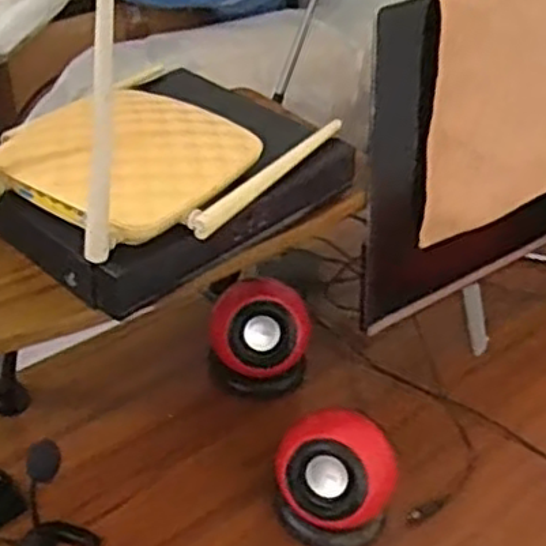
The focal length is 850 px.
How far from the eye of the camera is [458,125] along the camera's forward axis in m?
0.784

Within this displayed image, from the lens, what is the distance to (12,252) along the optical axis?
25.39 inches

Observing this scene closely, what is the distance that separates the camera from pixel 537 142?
884mm

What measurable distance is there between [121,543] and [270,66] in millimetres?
702

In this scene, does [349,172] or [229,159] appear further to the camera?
[349,172]

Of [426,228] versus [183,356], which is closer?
[426,228]

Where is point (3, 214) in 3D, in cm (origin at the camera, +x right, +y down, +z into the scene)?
(-21.1, -4.6, 65.0)

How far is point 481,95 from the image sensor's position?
787 millimetres

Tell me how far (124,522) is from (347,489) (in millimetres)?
202

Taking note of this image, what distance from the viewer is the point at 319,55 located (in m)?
1.223

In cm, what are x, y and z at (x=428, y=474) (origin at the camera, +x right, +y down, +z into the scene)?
(14.3, 18.7, 80.9)

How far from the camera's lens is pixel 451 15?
2.348 feet

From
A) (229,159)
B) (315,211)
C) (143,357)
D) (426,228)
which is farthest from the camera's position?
(143,357)

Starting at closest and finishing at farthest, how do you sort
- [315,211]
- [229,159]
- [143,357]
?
[229,159] → [315,211] → [143,357]

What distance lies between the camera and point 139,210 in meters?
0.590

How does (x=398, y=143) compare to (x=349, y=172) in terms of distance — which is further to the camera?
(x=398, y=143)

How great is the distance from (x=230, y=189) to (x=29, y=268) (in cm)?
16.6

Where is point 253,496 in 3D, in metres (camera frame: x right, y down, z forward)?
(-0.018, 0.206, 0.788)

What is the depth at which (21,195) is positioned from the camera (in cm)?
63.1

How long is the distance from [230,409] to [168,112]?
0.335 metres

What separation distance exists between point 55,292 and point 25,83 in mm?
683

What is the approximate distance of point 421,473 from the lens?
81.0 centimetres

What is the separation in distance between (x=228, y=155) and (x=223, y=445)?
0.322 meters
